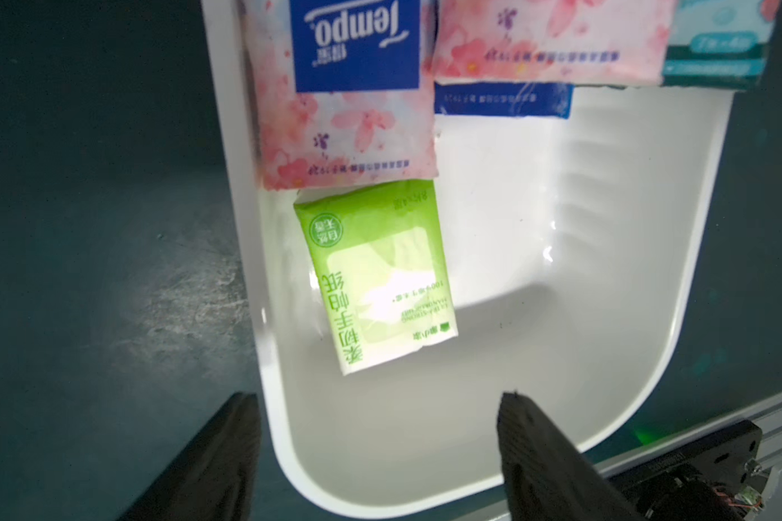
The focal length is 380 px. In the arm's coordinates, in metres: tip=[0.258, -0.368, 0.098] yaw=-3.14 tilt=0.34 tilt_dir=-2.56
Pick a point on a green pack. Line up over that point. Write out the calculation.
Green pack: pixel (375, 274)
Where the gripper would land: (344, 312)
Error right in the picture ≈ 0.012 m
Error up in the picture ≈ 0.013 m
Picture right, in the arm's axes = (cos(yaw), sin(yaw)) = (cos(-3.14), sin(-3.14)) = (-1.000, -0.002)
Picture up, in the arm's axes = (-sin(yaw), cos(yaw)) = (0.002, -1.000)
Move = error right × picture right + error up × picture up = 0.012 × (-1.000, -0.002) + 0.013 × (0.002, -1.000) = (-0.012, -0.013) m
Goal = tip + move = (0.258, -0.368) + (-0.012, -0.013) = (0.246, -0.381) m
Distance to move = √((-0.012)² + (-0.013)²) = 0.018 m
Lined up to begin with (within 0.02 m)? 0.018 < 0.02, so yes
